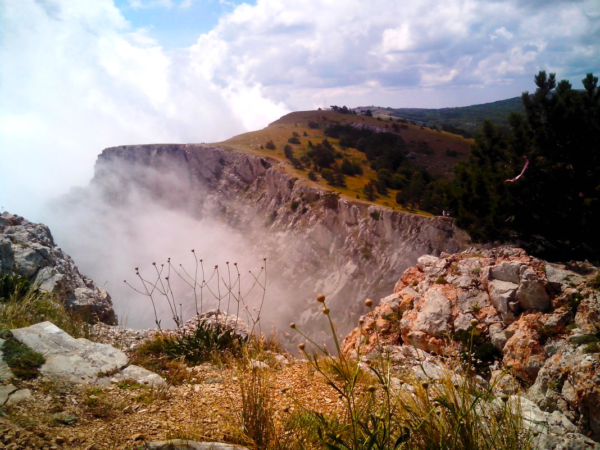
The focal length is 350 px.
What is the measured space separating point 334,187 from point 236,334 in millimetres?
29497

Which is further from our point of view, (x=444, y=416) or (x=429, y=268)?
(x=429, y=268)

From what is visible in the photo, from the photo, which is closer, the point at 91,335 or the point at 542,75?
the point at 91,335

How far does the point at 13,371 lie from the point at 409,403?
357 cm

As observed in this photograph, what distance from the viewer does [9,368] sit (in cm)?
330

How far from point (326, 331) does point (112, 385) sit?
2094cm

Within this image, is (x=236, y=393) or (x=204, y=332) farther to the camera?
(x=204, y=332)

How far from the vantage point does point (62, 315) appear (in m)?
6.00

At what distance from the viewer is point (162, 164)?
49.3 metres

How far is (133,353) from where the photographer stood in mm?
5219

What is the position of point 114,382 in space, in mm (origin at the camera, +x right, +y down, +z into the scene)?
(-1929, 1640, 3586)

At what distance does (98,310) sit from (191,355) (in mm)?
5910

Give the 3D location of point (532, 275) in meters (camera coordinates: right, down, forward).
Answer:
(4.01, 0.87, 5.95)

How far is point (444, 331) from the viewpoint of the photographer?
6.48 meters

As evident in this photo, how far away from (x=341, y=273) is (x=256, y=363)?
78.7 feet

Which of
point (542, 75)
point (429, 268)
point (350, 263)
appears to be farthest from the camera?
point (350, 263)

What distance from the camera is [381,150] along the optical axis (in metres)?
50.4

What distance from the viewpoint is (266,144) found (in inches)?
1965

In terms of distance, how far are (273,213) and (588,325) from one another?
3254 cm

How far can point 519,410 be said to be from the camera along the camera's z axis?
2426 mm

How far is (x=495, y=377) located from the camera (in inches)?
169

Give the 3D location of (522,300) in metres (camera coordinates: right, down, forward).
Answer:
(3.82, 1.31, 5.94)

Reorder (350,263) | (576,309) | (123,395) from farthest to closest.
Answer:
(350,263), (576,309), (123,395)
